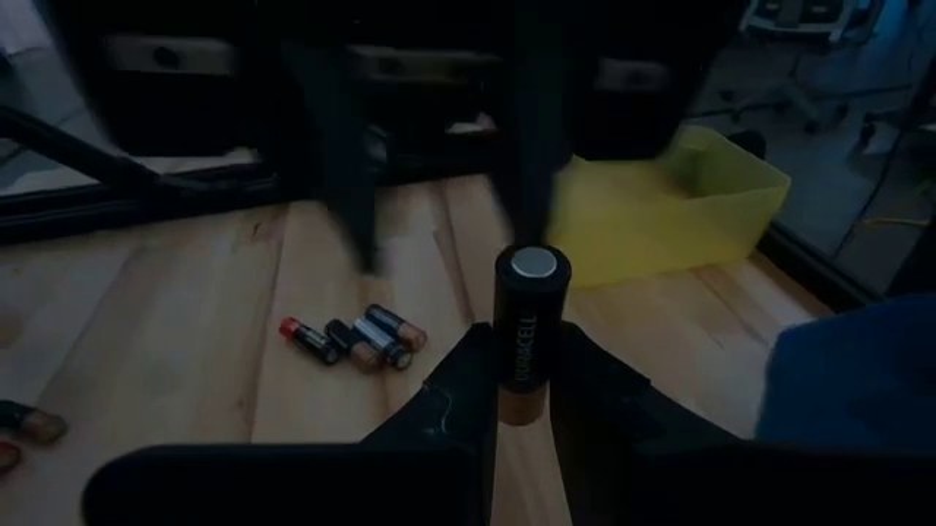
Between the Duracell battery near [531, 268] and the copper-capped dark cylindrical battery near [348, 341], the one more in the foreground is the Duracell battery.
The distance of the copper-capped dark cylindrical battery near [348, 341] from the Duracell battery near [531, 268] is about 24 cm.
